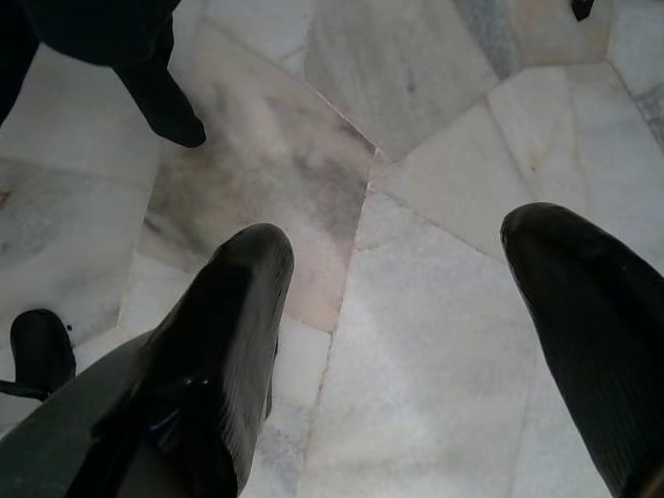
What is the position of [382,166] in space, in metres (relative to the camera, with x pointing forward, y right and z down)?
(0.666, 0.079, -0.130)

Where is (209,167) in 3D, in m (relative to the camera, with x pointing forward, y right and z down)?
(0.636, -0.183, -0.122)

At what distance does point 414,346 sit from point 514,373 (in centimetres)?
16.8

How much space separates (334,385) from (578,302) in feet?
1.96

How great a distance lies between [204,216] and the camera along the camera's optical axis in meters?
0.63

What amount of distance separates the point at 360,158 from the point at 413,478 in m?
0.49

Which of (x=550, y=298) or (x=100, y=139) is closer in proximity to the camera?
(x=550, y=298)

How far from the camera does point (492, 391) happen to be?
26.23 inches

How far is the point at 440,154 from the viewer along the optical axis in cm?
67.8

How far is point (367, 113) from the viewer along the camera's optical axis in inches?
26.32

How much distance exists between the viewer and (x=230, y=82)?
2.125 ft

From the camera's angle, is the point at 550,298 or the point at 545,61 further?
the point at 545,61

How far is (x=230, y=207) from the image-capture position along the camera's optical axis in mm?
636

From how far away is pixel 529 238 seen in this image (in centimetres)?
9.0

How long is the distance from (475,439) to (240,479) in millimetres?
688

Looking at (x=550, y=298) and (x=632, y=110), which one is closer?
(x=550, y=298)

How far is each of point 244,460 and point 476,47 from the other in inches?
30.33

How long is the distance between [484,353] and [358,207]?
0.30 m

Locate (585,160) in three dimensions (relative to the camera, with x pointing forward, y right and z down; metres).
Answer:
(0.711, 0.427, -0.148)

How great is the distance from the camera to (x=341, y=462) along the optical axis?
633 mm

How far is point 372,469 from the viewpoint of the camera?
0.64m
